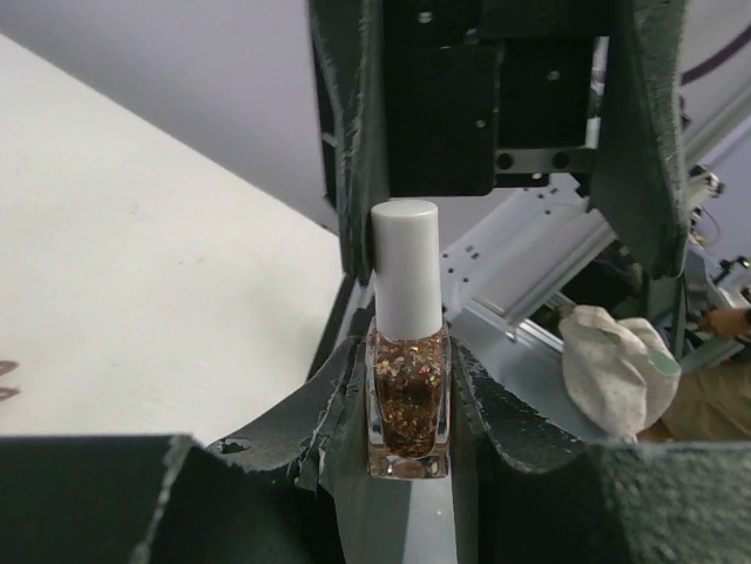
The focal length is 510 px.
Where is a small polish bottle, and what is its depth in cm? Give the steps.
Position in the image: (407, 361)
Opposite edges: (408, 200), (408, 478)
Span in the image = 478 - 200 = 278 px
Physical span ≈ 7.2 cm
Depth = focal length * physical span / span in the image = 510 * 7.2 / 278 = 13.2 cm
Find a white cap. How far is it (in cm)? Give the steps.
Position in the image: (404, 217)
Opposite edges: (376, 271), (439, 268)
Span in the image = sqrt((439 - 376)^2 + (271 - 268)^2) = 63 px
Physical span ≈ 1.5 cm
Depth = focal length * physical span / span in the image = 510 * 1.5 / 63 = 12.1 cm
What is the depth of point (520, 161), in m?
0.190
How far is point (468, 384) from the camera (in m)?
0.106
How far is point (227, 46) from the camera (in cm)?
70.6
